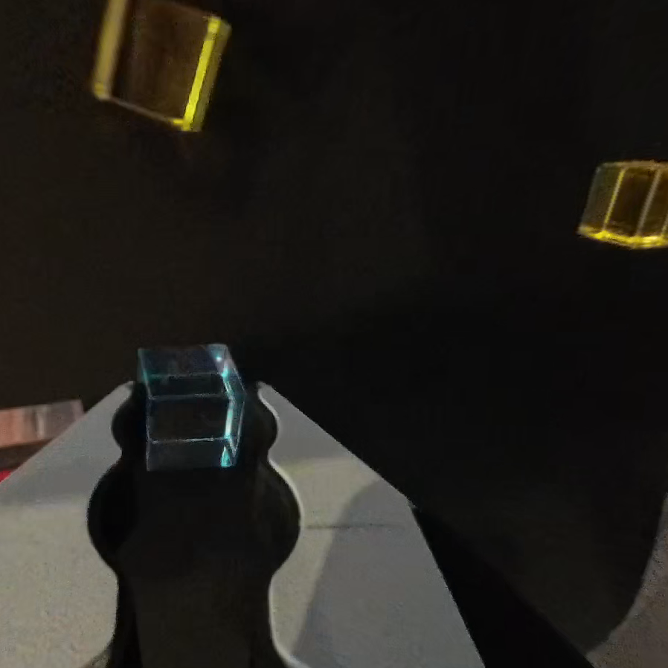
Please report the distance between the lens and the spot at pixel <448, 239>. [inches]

It's 9.1 in away.

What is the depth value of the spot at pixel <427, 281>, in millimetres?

About 235 mm from the camera.

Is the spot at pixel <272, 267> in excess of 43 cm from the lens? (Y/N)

N

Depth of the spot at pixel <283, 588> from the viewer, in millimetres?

Somewhere near 76 mm.

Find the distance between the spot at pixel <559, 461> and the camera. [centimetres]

Close to 29.5 cm.

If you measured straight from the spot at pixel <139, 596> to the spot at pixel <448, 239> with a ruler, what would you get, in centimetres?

~18.7 cm

